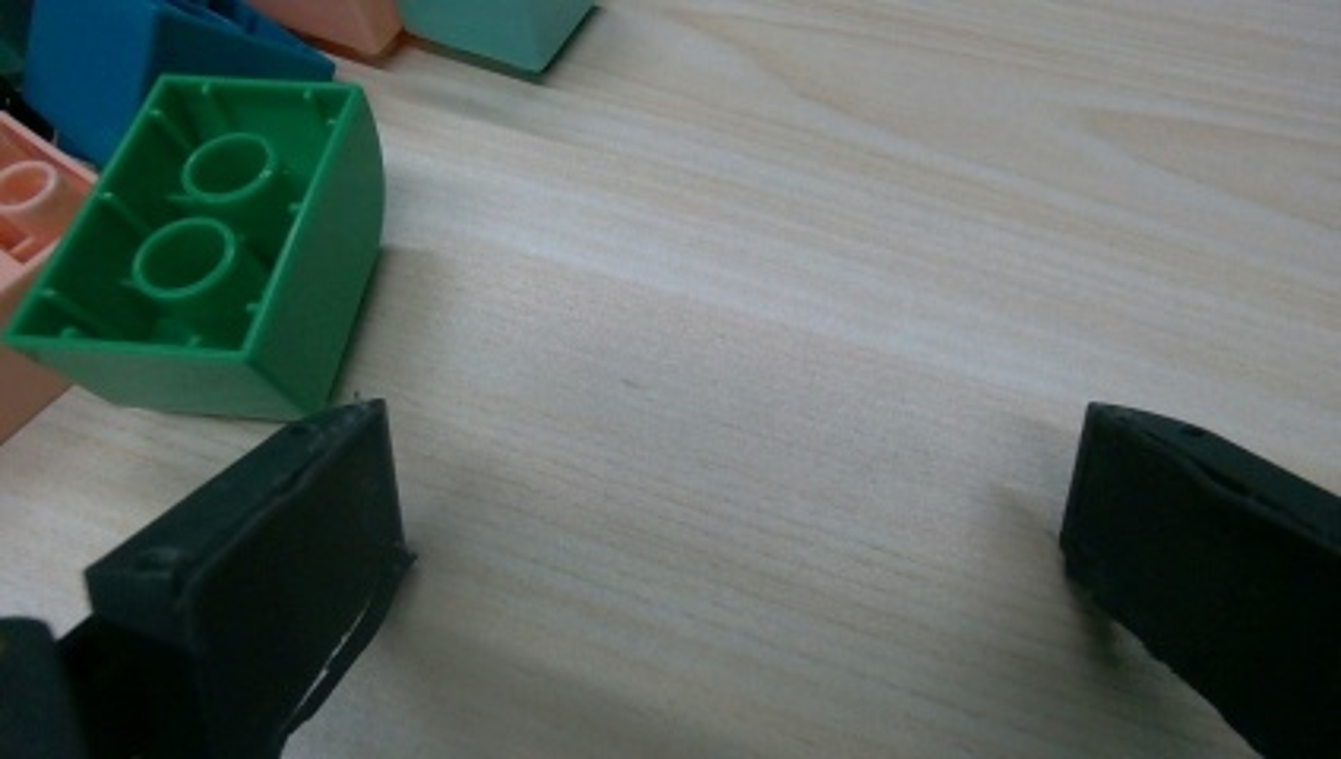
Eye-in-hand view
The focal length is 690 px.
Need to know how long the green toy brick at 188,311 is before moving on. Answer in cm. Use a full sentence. Along its longest axis, the green toy brick at 188,311 measures 5.1cm.
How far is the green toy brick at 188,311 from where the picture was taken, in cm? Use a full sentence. The distance between the lens and the green toy brick at 188,311 is 9.1cm.
